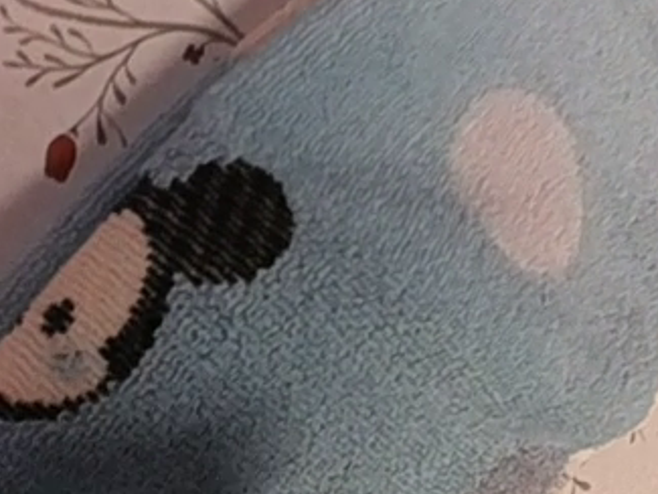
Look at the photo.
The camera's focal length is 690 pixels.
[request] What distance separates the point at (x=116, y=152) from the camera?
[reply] Depth: 0.118m.
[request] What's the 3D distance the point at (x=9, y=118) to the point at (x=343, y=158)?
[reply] I'd say 0.060m.
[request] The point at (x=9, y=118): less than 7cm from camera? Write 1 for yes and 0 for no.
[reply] 0
